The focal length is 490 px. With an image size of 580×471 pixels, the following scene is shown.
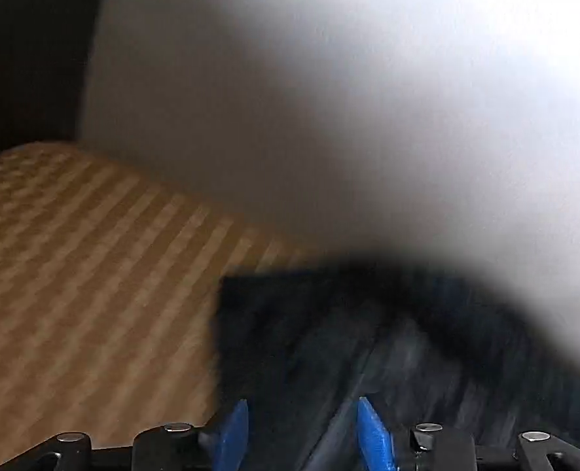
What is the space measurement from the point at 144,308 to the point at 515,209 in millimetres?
221

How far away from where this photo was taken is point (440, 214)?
289mm

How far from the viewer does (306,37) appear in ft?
0.827

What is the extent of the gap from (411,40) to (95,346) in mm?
226

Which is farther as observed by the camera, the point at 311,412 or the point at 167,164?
the point at 167,164

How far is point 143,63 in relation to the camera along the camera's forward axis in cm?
28.3

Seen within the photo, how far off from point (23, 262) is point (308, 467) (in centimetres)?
18.8

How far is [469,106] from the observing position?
25.0cm

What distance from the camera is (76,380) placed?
21.3 centimetres

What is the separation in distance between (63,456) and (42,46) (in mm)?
281

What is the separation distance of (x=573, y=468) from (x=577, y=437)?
0.780ft

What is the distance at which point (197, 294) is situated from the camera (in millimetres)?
263

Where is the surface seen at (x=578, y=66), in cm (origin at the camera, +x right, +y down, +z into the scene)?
(15.2, -9.5, 21.8)

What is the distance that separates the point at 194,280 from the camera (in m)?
0.269

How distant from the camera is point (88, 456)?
0.084m

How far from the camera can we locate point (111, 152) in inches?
12.62

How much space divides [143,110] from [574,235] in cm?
28.5

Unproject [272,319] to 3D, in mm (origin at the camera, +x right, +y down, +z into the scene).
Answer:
(-9, 43, 248)

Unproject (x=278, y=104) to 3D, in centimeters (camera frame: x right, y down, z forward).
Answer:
(-0.7, -7.7, 27.9)
